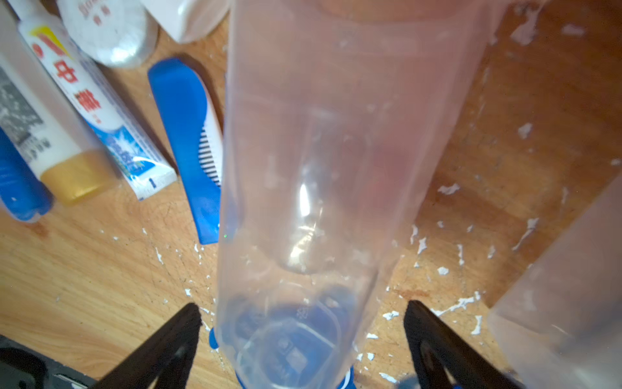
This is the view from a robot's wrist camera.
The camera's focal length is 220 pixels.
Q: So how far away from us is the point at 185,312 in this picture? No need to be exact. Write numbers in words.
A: nine centimetres
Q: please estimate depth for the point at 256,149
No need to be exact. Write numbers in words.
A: thirteen centimetres
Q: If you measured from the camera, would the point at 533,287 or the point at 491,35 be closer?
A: the point at 491,35
